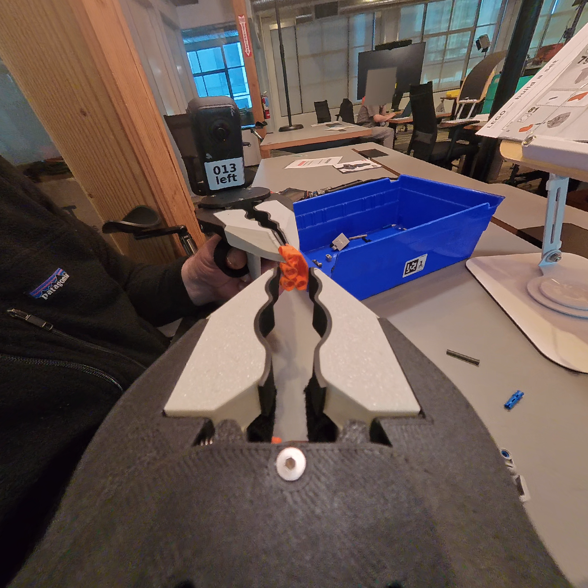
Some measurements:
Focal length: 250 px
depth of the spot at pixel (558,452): 19.9 cm
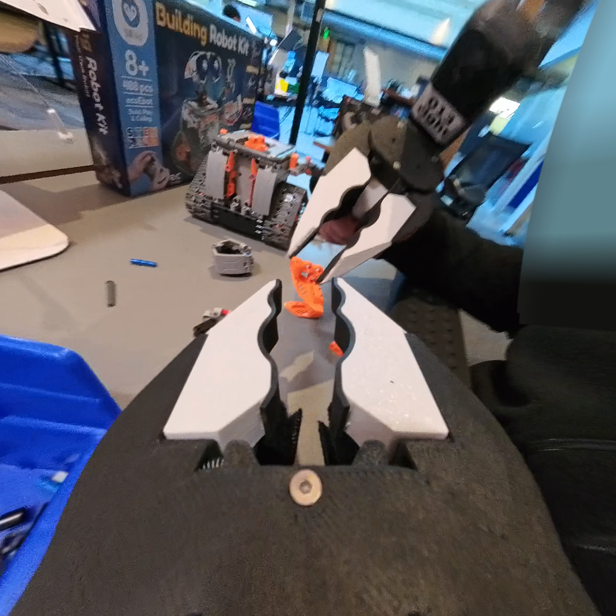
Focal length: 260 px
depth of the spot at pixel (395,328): 9.6 cm
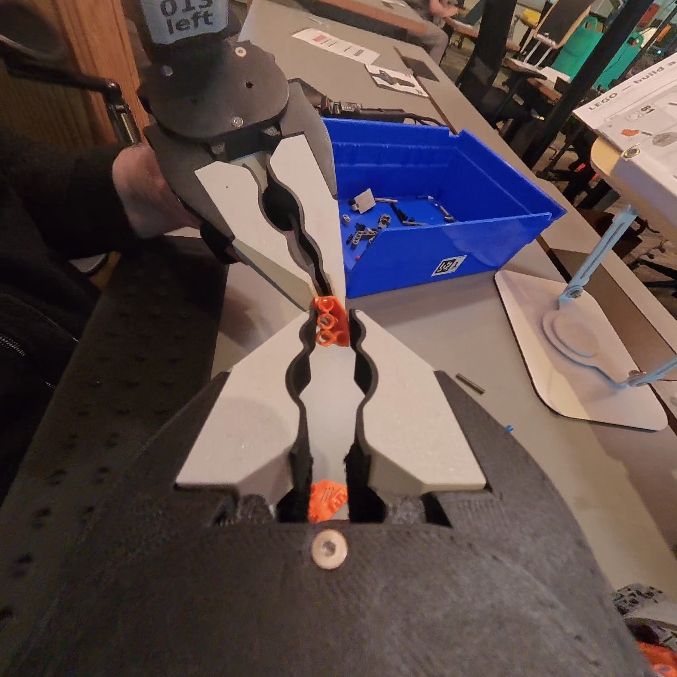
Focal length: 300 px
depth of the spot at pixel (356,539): 5.1 cm
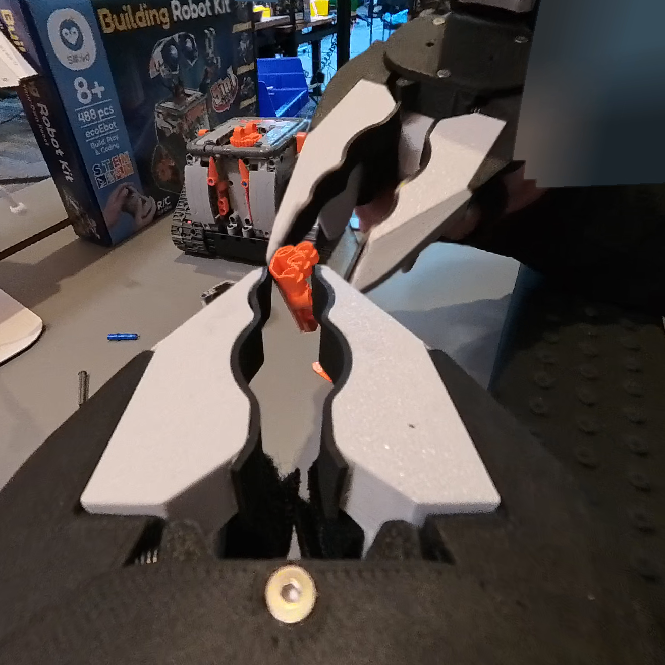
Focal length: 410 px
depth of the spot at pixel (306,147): 17.1 cm
